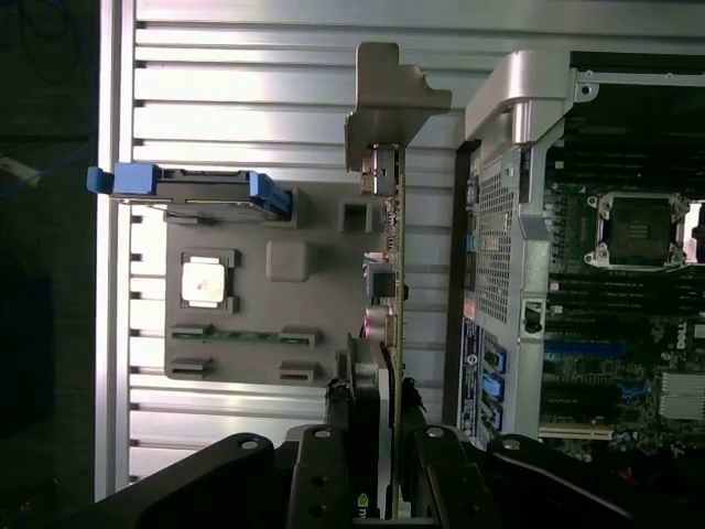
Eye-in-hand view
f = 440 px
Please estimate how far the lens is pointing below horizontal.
approx. 86°
